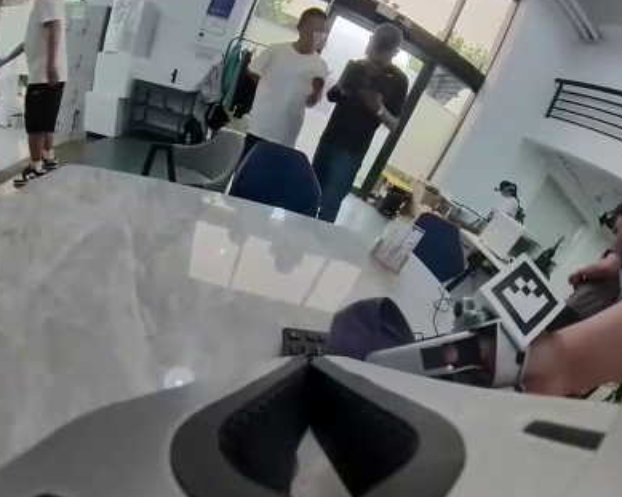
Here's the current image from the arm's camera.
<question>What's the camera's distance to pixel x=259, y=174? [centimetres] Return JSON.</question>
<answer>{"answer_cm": 103.5}</answer>
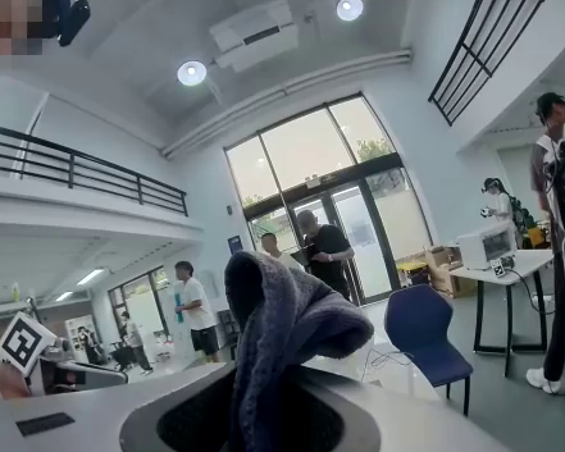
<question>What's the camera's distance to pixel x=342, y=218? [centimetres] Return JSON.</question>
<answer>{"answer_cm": 401.8}</answer>
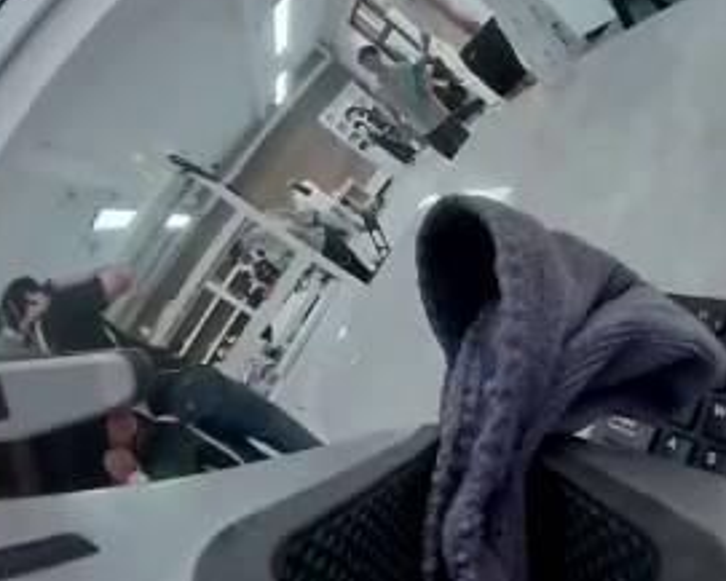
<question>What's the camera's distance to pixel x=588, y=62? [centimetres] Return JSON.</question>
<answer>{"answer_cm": 45.7}</answer>
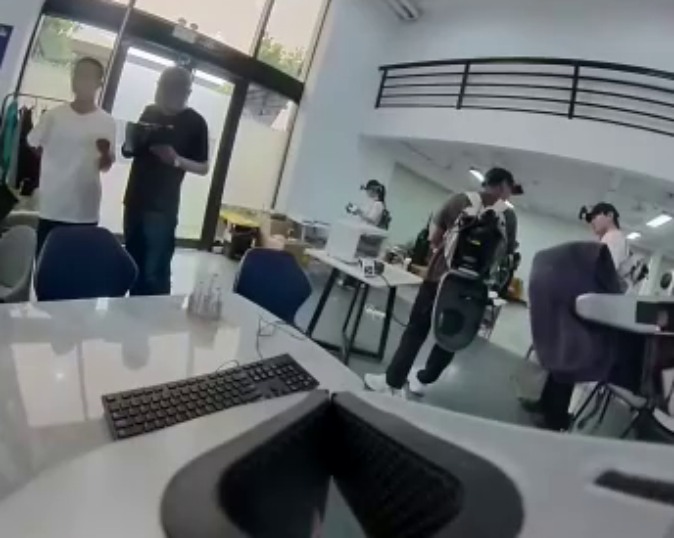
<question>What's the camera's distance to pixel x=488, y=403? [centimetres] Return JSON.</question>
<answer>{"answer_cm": 216.8}</answer>
